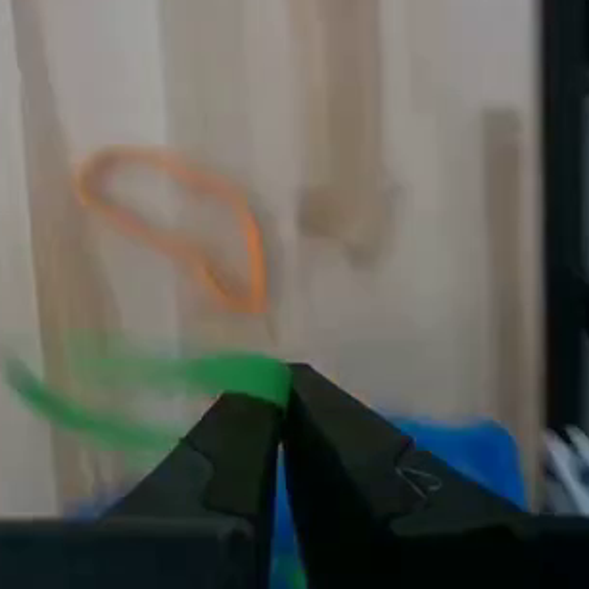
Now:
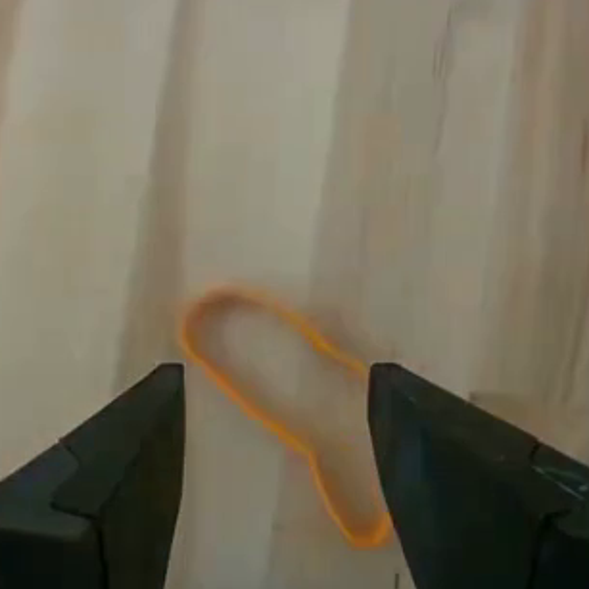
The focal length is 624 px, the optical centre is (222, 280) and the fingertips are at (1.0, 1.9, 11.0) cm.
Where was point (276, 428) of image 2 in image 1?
[167, 247]
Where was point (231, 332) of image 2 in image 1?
[115, 182]
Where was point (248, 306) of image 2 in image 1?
[124, 161]
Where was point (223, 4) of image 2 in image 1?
out of view
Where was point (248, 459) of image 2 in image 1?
[150, 273]
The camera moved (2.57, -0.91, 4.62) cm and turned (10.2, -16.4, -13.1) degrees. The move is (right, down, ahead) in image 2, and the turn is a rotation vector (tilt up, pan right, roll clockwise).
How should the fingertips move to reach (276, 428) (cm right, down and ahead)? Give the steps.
In image 1: (167, 247)
Lens distortion: small
Without the rotation = (167, 247) rotated by (-10.2, 16.4, 13.1) degrees = (343, 368)
Parallax in x = 343 − 276 = 67 px
Pixels from centre = 343 − 222 = 121 px
Depth = (focal length × move right − pixels from centre × move ahead) / parallax = (624 × 2.57 − 121 × 4.62) / 67 = (1603.68 − 559.02) / 67 = 1044.66 / 67 = 15.6 cm
Right of the camera = (x − centre x) × depth / focal length = (276 − 222) × 15.6 / 624 = 1.3 cm
Down from the camera = (y − centre y) × depth / focal length = (428 − 280) × 15.6 / 624 = 3.7 cm
Offset = (right, down, depth) − fingertips = (1.3, 3.7, 15.6) − (1.0, 1.9, 11.0) = (0.3, 1.8, 4.6) cm
Would the fingertips close on that exact spot? no
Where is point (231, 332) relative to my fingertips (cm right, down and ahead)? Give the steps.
In image 1: (115, 182)
Lens distortion: small
Without the rotation = (115, 182) rotated by (-10.2, 16.4, 13.1) degrees = (306, 293)
Parallax in x = 306 − 231 = 75 px
Pixels from centre = 306 − 222 = 84 px
Depth = (focal length × move right − pixels from centre × move ahead) / parallax = (624 × 2.57 − 84 × 4.62) / 75 = (1603.68 − 388.08) / 75 = 1215.6 / 75 = 16.2 cm
Right of the camera = (x − centre x) × depth / focal length = (231 − 222) × 16.2 / 624 = 0.2 cm
Down from the camera = (y − centre y) × depth / focal length = (332 − 280) × 16.2 / 624 = 1.3 cm
Offset = (right, down, depth) − fingertips = (0.2, 1.3, 16.2) − (1.0, 1.9, 11.0) = (-0.8, -0.6, 5.2) cm
Would the fingertips close on that exact spot? no
